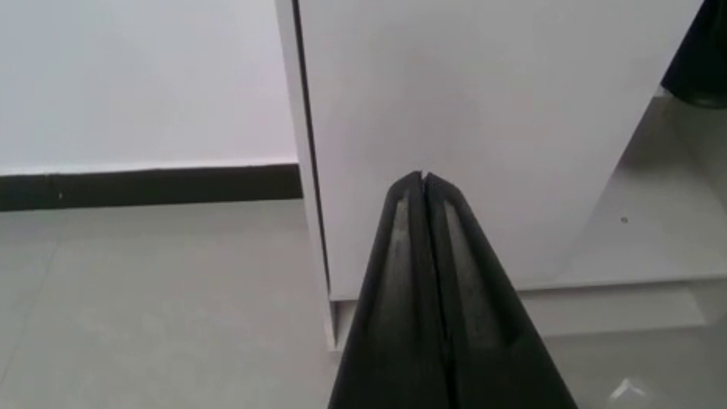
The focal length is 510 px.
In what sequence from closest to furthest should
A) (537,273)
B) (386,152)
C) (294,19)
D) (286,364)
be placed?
(294,19) → (386,152) → (537,273) → (286,364)

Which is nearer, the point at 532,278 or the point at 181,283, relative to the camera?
the point at 532,278

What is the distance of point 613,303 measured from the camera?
64.1 cm

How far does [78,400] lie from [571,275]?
0.56m

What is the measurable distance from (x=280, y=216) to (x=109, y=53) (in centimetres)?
28.8

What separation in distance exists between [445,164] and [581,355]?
38.9cm

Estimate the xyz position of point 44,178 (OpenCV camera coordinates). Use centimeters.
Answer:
(-42.7, -3.4, 68.7)

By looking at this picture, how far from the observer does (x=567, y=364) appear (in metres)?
0.60

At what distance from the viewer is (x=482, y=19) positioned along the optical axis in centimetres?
28.4

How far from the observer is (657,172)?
60.7 centimetres

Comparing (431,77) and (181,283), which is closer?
(431,77)

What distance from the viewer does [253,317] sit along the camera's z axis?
634mm

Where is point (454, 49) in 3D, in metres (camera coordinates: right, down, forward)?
(0.053, -0.091, 0.297)

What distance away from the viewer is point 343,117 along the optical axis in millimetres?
328

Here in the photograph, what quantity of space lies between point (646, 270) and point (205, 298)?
1.716 ft

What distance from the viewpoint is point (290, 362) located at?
0.60m

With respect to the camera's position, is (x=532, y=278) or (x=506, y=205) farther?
(x=532, y=278)

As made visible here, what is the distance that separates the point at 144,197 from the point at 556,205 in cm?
55.6

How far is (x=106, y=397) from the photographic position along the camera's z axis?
57.8 cm

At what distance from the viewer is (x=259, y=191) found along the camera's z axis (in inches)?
28.47

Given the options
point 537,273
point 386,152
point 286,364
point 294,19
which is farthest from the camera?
point 286,364

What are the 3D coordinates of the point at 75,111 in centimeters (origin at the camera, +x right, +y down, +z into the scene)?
(-34.9, -11.3, 62.4)

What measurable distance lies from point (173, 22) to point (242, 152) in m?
0.19
